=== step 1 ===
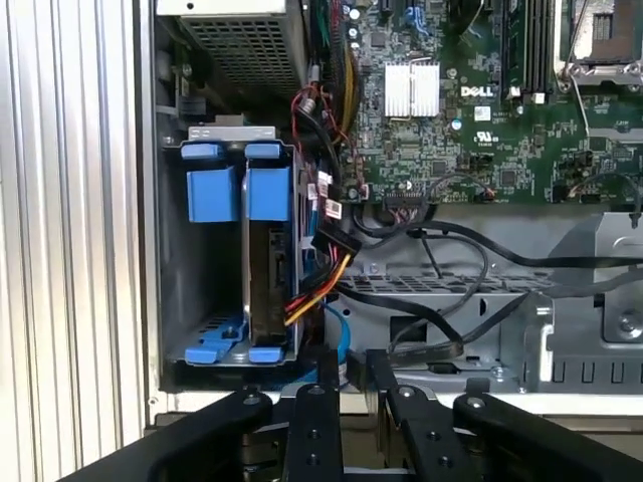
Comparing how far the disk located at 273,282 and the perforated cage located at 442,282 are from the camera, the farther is the perforated cage.
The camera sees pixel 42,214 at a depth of 0.36 meters.
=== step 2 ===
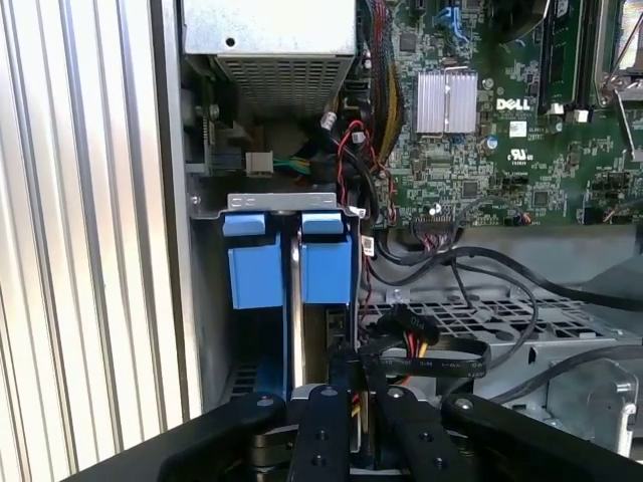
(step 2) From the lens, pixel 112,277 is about 0.31 meters away.
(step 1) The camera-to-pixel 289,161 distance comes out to 0.21 meters.
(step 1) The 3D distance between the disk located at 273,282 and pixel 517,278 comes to 0.22 meters.
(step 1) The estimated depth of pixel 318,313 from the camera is 0.25 meters.
